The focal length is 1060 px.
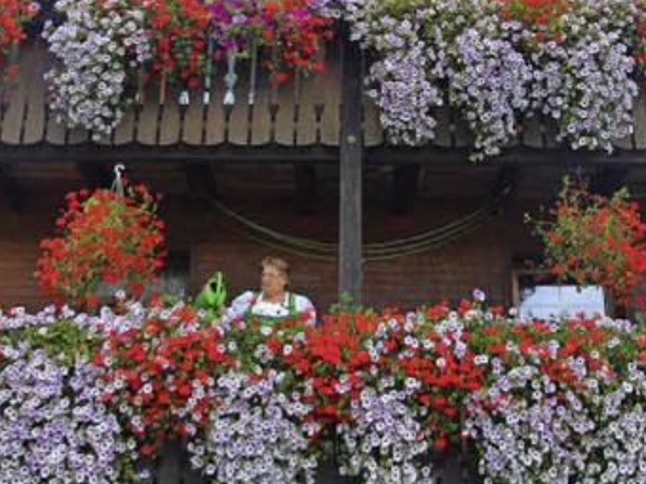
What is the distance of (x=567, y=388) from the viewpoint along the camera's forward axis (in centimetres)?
690

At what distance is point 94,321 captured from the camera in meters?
7.30

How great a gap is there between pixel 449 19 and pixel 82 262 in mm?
3519

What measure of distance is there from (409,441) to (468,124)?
115 inches

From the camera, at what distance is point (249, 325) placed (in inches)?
283

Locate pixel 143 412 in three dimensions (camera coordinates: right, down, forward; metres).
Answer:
(-1.16, 1.12, 7.01)

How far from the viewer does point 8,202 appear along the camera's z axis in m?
10.7

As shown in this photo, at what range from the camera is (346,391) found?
6918mm

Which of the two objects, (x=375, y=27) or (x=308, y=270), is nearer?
(x=375, y=27)

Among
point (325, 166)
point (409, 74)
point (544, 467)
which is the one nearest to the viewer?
point (544, 467)

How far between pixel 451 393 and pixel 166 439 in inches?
75.4

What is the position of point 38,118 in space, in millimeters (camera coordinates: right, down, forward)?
(-2283, -998, 8750)

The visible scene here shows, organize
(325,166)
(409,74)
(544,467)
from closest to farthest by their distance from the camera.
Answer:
(544,467), (409,74), (325,166)

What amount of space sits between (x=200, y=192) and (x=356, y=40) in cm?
262

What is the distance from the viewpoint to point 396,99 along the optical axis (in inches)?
331

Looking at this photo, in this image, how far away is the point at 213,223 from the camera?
420 inches

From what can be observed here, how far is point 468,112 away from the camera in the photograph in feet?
27.6

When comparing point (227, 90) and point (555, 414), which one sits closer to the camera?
point (555, 414)

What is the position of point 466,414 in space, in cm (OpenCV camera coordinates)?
(95, 114, 693)

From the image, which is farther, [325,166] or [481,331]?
[325,166]

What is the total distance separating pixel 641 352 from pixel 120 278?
4.04 metres

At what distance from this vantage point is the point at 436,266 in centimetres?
1049

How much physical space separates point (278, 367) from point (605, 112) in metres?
3.46
